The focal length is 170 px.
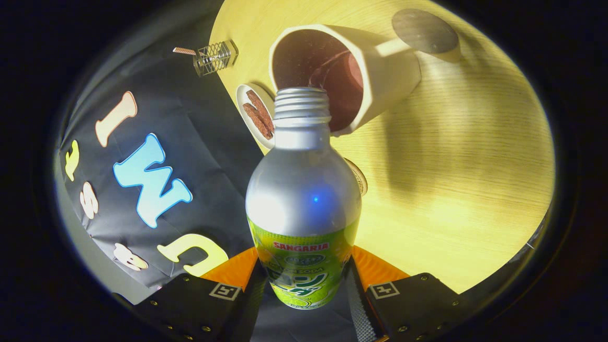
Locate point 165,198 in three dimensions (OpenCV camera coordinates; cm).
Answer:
(-55.5, 11.6, 51.0)

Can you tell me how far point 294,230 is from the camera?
73 millimetres

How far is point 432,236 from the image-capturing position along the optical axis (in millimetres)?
222

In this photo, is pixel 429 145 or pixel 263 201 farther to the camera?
pixel 429 145

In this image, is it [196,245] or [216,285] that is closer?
[216,285]

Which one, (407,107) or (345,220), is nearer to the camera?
(345,220)

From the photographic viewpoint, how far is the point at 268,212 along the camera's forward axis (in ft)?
0.25

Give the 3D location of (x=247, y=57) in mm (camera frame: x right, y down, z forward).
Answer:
(-135, -311, 303)

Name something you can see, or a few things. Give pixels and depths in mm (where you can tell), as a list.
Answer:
- cup [353,72]
- small clear jar [216,57]
- bottle [303,202]: 73 mm
- table [452,192]: 167 mm
- round grey coaster [424,30]
- small plate [255,114]: 440 mm

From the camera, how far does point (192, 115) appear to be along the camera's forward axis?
542 millimetres

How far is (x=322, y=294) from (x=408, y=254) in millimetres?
314

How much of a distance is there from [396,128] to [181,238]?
0.82 metres

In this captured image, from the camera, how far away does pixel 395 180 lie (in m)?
0.24

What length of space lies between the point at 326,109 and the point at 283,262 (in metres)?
0.10

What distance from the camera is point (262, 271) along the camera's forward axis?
10.7 cm

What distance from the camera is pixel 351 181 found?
0.09 m

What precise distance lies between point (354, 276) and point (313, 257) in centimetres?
3.5

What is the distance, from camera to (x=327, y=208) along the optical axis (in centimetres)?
7.4
